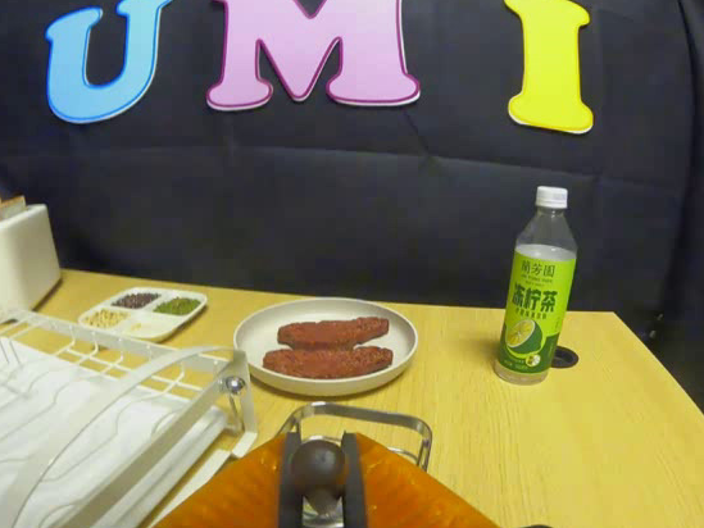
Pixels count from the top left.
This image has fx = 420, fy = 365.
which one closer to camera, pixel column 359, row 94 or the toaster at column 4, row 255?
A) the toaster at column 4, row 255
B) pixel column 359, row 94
A) the toaster at column 4, row 255

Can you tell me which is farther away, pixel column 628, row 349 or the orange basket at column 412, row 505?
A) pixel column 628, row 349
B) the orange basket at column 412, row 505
A) pixel column 628, row 349

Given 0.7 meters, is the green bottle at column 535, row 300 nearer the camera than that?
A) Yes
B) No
A) Yes

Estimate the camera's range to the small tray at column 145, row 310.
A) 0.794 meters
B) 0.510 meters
B) 0.510 meters

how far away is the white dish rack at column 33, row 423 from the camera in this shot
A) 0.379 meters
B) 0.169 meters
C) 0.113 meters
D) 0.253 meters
D) 0.253 meters

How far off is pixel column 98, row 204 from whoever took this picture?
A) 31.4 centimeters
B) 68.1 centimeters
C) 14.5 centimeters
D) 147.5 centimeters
B) 68.1 centimeters

